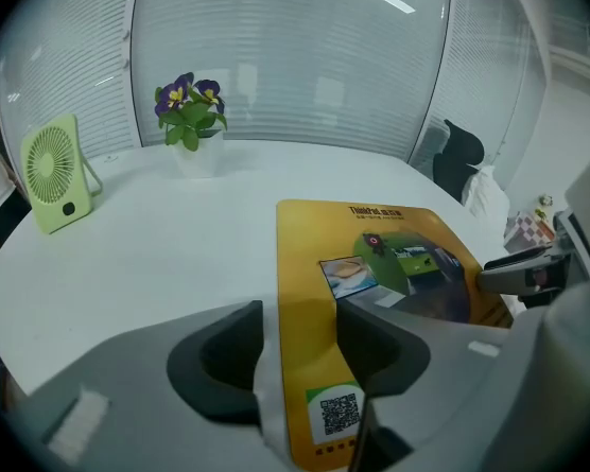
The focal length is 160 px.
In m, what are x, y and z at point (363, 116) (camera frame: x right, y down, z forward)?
(0.231, -0.407, 0.431)

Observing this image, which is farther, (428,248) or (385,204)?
(385,204)

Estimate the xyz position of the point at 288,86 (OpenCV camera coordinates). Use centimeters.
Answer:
(-2.5, -42.0, 34.3)

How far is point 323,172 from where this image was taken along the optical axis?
0.28 meters

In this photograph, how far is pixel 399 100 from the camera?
1.286 ft

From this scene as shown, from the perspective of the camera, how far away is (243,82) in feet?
1.03

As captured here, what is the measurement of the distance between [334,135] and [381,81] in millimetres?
255

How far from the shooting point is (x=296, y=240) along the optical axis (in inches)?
6.14

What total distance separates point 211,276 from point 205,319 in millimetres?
61

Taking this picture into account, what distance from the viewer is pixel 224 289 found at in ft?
0.39

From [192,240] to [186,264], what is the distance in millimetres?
28

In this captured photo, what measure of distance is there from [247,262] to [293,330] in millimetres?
67

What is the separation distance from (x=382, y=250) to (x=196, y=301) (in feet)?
0.58

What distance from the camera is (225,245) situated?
0.14 meters

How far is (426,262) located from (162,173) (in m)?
0.42

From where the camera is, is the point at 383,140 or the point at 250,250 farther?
the point at 383,140

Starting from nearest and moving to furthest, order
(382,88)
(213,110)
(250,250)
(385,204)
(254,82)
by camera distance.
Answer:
(250,250), (213,110), (385,204), (254,82), (382,88)

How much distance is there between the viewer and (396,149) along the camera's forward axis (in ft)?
1.77

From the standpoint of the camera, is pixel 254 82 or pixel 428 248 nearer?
pixel 428 248

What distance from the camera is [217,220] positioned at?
0.17 meters

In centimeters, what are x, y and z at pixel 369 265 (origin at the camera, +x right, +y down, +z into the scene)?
(7.0, 2.9, 14.1)

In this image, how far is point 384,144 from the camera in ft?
1.71

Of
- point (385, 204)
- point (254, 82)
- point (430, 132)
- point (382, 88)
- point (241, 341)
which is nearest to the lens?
point (241, 341)
